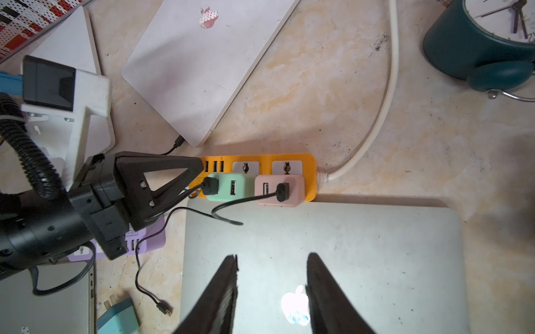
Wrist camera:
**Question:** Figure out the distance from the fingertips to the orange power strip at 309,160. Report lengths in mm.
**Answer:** I estimate 126 millimetres.

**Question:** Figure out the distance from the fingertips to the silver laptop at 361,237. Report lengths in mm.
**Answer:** I estimate 138 millimetres.

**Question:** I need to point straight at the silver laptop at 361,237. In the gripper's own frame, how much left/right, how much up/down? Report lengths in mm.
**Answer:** Move the gripper 94 millimetres to the right and 62 millimetres down.

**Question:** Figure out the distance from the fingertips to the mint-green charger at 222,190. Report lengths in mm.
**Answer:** I estimate 95 millimetres.

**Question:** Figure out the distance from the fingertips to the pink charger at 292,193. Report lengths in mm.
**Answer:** I estimate 71 millimetres.

